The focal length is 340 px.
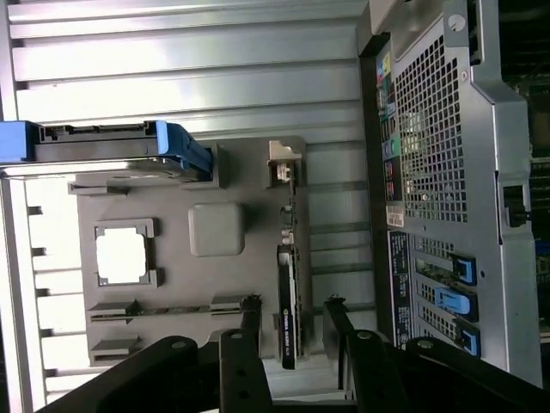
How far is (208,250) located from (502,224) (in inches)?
5.79

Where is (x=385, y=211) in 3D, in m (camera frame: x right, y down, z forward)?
(0.102, 0.000, 0.310)

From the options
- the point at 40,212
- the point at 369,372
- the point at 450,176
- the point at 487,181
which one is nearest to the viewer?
the point at 369,372

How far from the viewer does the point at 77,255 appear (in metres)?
0.325

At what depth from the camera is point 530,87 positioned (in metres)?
0.307

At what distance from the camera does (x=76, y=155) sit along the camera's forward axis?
16.7cm

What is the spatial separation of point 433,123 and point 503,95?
0.171ft

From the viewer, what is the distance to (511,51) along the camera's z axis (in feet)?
1.004

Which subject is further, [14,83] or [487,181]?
[14,83]

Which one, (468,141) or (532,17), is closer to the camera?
(468,141)

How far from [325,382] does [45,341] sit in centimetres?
27.9

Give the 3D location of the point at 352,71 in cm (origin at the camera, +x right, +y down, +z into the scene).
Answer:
(7.5, -13.2, 32.1)

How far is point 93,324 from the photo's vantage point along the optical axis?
300 mm

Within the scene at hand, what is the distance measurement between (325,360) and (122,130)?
0.279 meters

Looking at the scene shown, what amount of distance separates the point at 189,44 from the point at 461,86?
0.805ft

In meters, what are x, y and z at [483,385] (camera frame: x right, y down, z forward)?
(0.050, 0.042, 0.080)

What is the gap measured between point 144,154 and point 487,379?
0.161 m

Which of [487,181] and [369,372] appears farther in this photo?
[487,181]

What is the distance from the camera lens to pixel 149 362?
8.8 centimetres

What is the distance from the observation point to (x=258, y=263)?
323mm

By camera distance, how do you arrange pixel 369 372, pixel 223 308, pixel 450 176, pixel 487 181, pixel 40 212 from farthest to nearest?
pixel 40 212 > pixel 223 308 > pixel 450 176 > pixel 487 181 > pixel 369 372

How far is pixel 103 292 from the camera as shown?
0.320 meters

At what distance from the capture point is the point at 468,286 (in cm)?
19.0
